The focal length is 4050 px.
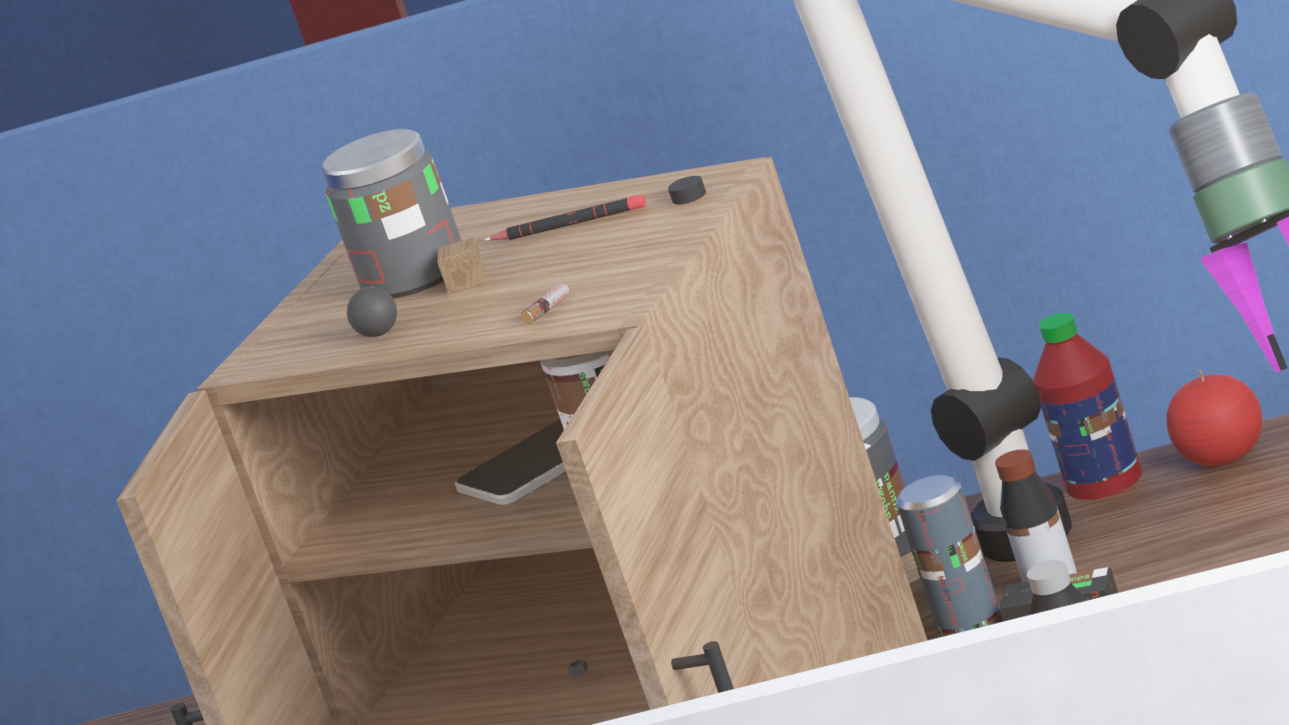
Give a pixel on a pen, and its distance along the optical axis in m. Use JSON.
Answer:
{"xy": [570, 218], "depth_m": 3.003}

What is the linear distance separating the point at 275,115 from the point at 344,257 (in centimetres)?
66.0

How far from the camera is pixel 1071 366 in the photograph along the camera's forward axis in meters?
3.36

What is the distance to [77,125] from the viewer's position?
375.6cm

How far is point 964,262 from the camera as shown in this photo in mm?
3751

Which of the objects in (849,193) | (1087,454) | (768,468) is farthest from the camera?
(849,193)

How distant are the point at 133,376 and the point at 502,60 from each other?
48.3 centimetres

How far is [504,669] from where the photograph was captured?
306.0 cm

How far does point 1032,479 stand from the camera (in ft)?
10.50

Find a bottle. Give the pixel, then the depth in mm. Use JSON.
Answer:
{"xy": [1084, 413], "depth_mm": 3370}

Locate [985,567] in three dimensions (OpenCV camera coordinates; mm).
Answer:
(271, 163, 3213)

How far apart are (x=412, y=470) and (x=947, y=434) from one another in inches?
19.48

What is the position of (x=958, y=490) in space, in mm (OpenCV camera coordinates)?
(247, 101, 3183)

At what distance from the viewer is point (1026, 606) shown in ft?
10.46

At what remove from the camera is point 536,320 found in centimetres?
284.6

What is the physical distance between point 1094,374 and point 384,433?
24.42 inches

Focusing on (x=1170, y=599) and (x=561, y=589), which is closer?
(x=1170, y=599)

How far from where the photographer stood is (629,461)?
2.70 m

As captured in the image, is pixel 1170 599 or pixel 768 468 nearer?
pixel 1170 599
